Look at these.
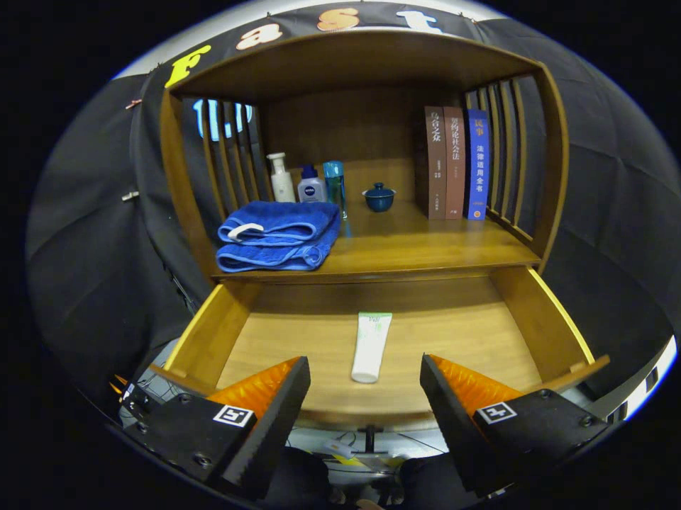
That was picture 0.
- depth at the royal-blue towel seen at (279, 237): 33 centimeters
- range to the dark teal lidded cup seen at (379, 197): 47 centimeters
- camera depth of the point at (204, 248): 33 centimeters
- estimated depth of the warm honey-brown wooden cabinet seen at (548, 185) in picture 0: 21 centimeters
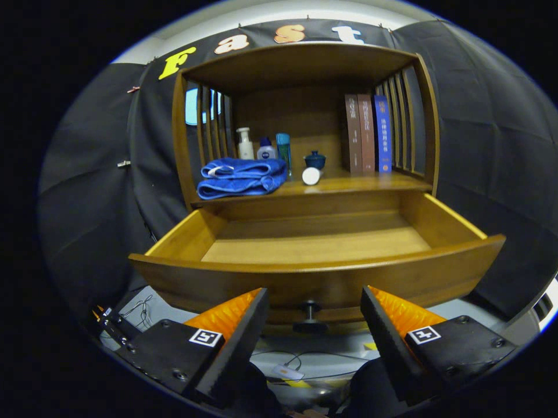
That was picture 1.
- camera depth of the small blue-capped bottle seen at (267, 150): 56 centimeters
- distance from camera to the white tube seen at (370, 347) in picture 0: 31 centimeters
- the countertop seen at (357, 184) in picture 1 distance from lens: 36 centimeters
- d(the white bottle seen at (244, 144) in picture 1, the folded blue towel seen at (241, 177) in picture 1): 23 centimeters
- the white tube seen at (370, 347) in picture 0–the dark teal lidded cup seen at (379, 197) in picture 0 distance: 34 centimeters
